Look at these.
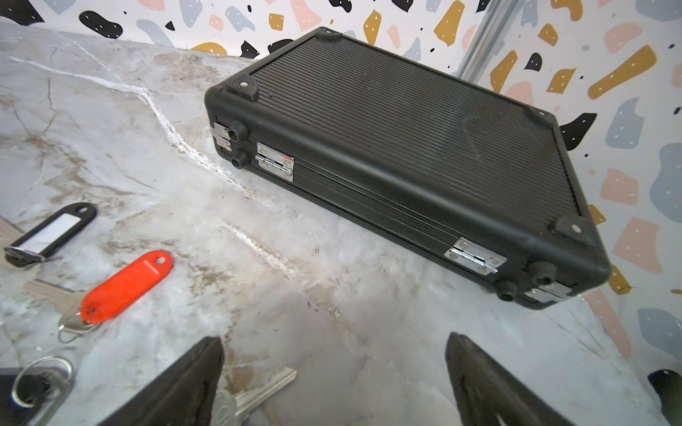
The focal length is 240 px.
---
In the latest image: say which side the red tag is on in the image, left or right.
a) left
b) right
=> a)
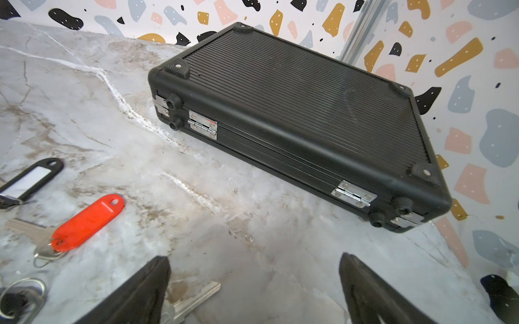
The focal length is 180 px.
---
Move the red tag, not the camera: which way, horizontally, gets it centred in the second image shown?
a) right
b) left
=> a)
